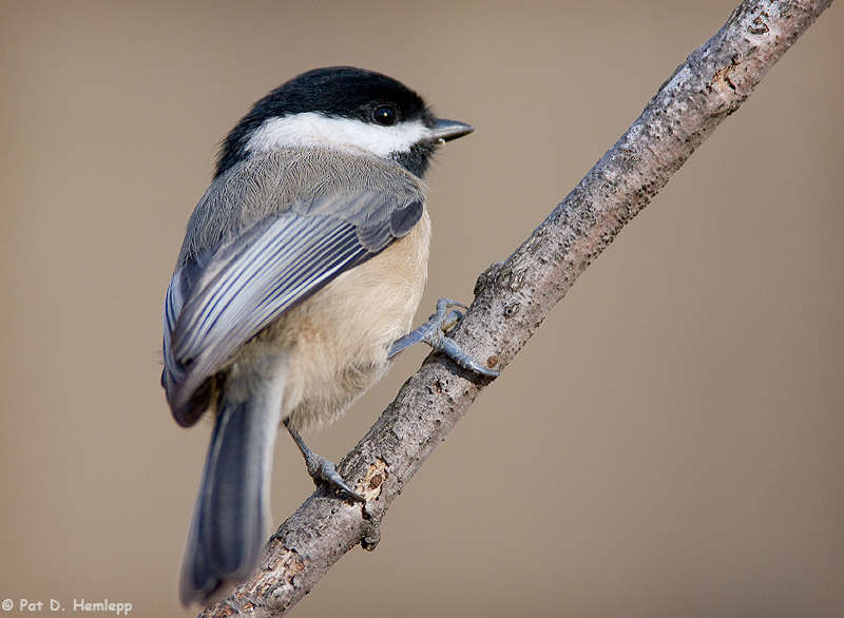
Q1. how far behind the surface at (362, 279), depth-wise, is the surface at (319, 84)?
A. 62 millimeters
B. 34 millimeters
A1. B

Q2. how far behind the surface at (717, 108), depth-wise, is the surface at (236, 217)?
A. 50 millimeters
B. 28 millimeters
C. 15 millimeters
A2. B

Q3. Where along the depth axis is the chickadee, counting from the camera?
A. 760 millimeters
B. 190 millimeters
C. 95 millimeters
D. 380 millimeters
A3. B

Q4. what is distance between the surface at (717, 108) and the chickadee seen at (296, 290)
A. 39 millimeters
B. 80 millimeters
C. 165 millimeters
D. 338 millimeters
A4. B

